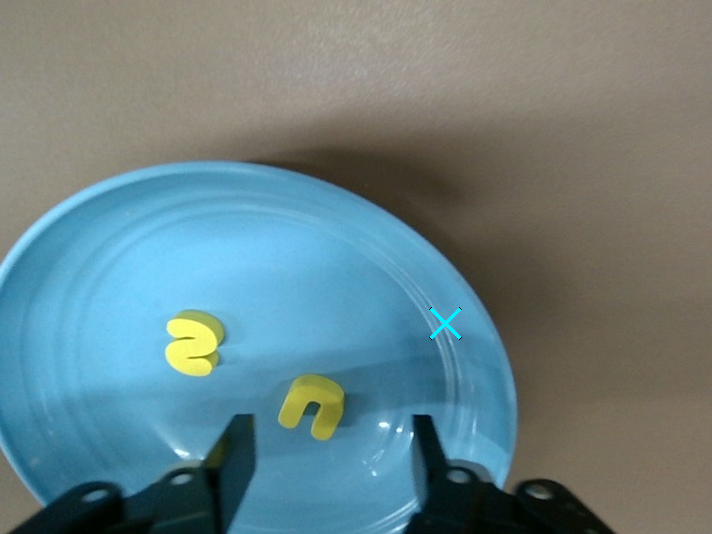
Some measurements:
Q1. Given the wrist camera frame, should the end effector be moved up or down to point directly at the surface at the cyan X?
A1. up

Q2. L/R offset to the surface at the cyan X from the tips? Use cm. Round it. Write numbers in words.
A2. right four centimetres

